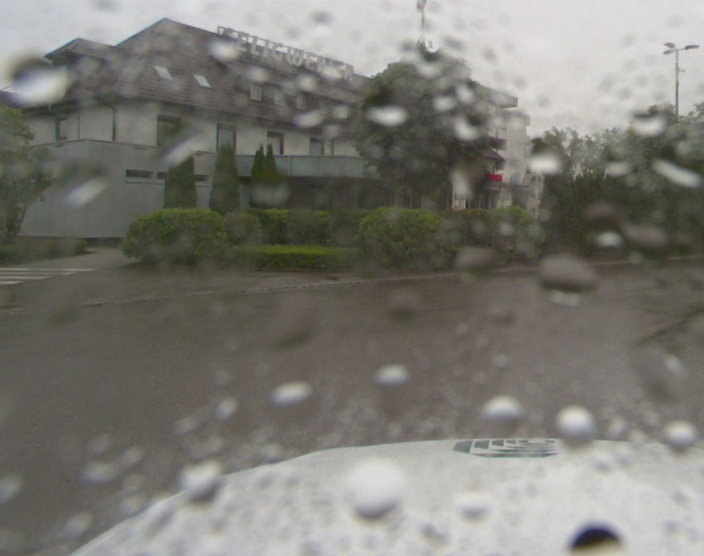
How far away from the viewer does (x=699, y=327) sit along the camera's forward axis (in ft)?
22.9

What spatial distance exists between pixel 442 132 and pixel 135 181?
40.3ft

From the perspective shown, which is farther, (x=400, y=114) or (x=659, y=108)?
(x=659, y=108)

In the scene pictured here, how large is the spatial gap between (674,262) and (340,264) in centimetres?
1324

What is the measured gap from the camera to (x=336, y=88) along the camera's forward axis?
43.9 m

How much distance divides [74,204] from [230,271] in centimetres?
1143

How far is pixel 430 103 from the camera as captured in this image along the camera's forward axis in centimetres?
2028

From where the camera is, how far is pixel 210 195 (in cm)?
2593

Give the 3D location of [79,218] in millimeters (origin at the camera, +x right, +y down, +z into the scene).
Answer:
(-9439, -2270, 25332)

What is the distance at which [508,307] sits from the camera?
30.0 feet

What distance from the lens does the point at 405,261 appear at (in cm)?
1686

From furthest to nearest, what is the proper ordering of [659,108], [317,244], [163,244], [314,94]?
[314,94]
[659,108]
[317,244]
[163,244]

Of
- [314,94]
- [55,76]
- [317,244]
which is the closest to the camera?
[317,244]

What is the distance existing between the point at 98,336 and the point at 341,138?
33.5 meters

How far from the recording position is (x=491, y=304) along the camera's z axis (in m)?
9.42

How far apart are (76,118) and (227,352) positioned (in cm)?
2986

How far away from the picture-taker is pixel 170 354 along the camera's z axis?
708 cm

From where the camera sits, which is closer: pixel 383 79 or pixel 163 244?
pixel 163 244

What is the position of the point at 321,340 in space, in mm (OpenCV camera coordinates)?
(-266, 662, 7295)

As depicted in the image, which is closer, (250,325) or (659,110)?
(250,325)

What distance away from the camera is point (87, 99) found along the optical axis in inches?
1228

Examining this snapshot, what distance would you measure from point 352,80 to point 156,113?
1758 cm

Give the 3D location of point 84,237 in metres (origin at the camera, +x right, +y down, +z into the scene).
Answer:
(-9.19, -1.59, 25.22)
